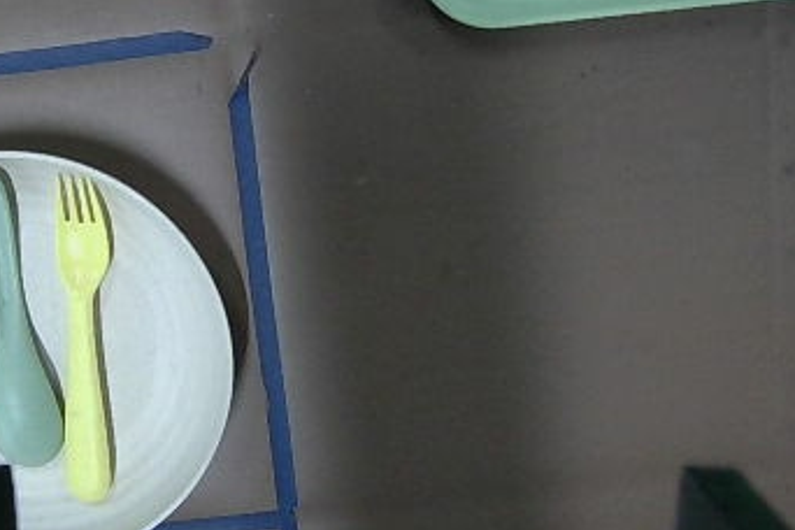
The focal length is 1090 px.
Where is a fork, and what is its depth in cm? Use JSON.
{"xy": [84, 249], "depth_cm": 50.3}
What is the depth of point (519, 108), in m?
0.494
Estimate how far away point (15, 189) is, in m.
0.505
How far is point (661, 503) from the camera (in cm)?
53.2
